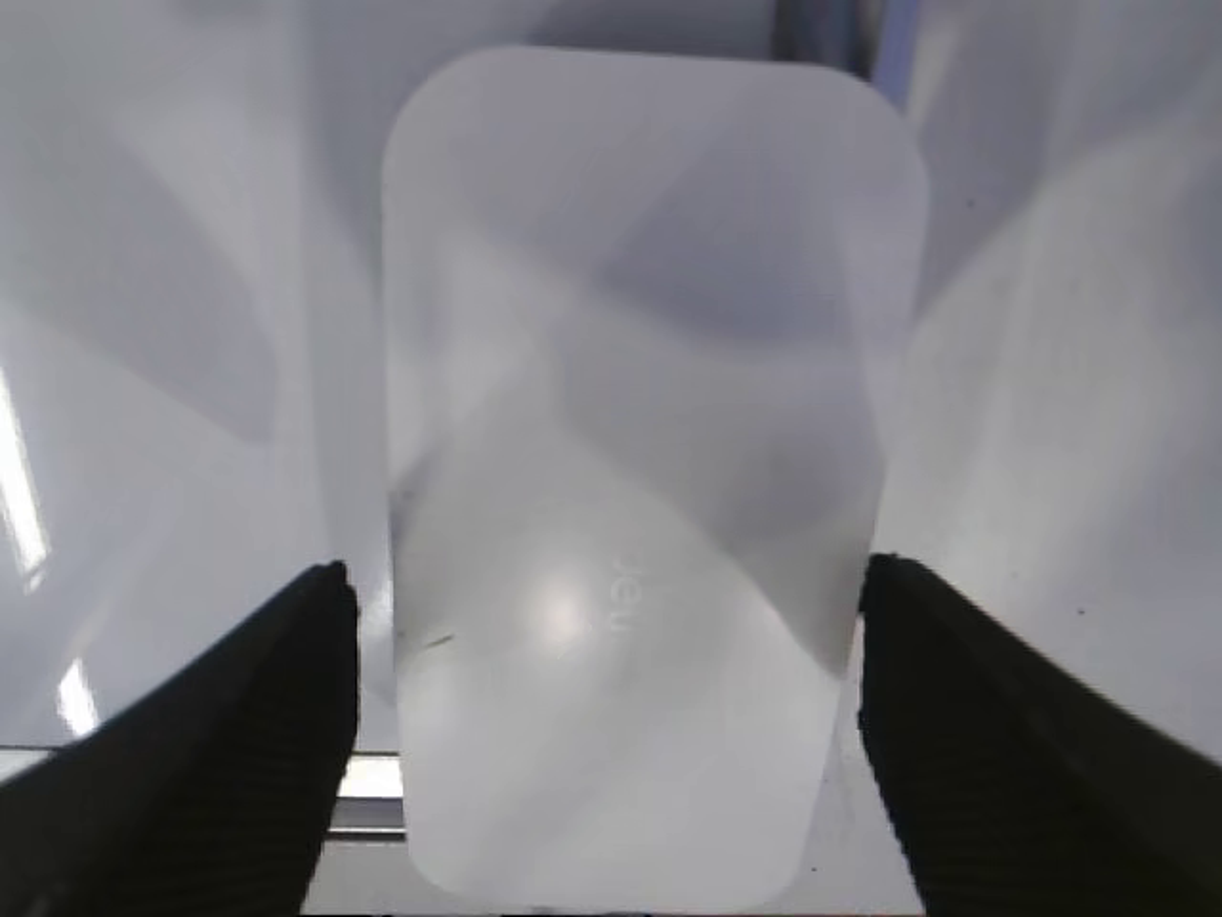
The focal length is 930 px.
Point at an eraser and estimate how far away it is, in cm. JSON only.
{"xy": [650, 346], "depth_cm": 11.2}
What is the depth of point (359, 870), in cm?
20.9
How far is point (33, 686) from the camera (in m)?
0.178
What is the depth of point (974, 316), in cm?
15.1
